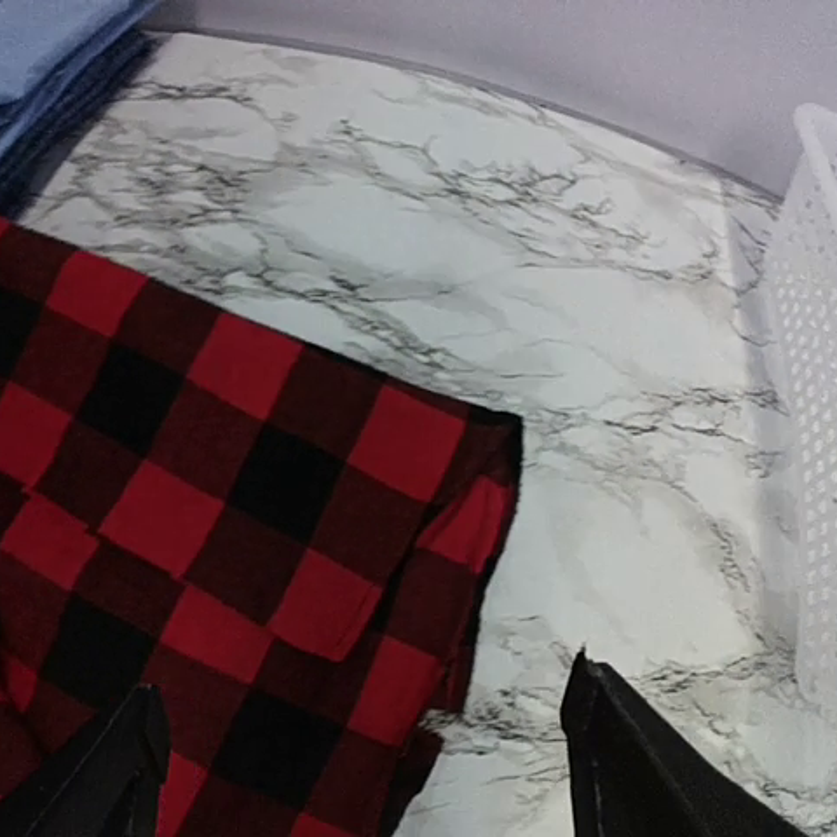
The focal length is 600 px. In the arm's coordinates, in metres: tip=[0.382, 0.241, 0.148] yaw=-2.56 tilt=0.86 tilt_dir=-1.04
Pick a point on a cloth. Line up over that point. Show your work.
Cloth: at (88, 483)
Spot straight below the gripper: (328, 685)
Error right in the image ≈ -0.101 m
Error up in the image ≈ 0.078 m
Image right, in the arm's axes = (cos(yaw), sin(yaw)) = (cos(-2.56), sin(-2.56)) = (-0.836, -0.549)
Image up, in the arm's axes = (-sin(yaw), cos(yaw)) = (0.549, -0.836)
Move = error right × image right + error up × image up = -0.101 × (-0.836, -0.549) + 0.078 × (0.549, -0.836) = (0.127, -0.010) m
New position = tip + move = (0.382, 0.241) + (0.127, -0.010) = (0.509, 0.231) m
Distance to move = √(0.127² + (-0.010)²) = 0.127 m
Lined up before moving (within 0.02 m)? 0.127 ≥ 0.02, so no
